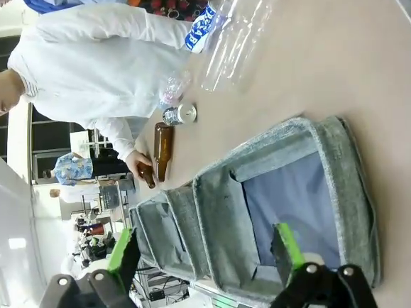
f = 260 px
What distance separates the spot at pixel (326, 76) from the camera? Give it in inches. 11.6 in
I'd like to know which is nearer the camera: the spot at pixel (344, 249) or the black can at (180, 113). The spot at pixel (344, 249)
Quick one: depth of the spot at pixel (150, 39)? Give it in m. 0.753 m
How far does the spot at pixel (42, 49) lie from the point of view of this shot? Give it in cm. 63.4 cm
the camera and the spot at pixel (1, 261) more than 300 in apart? No
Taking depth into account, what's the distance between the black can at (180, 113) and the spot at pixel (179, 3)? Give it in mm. 932 mm
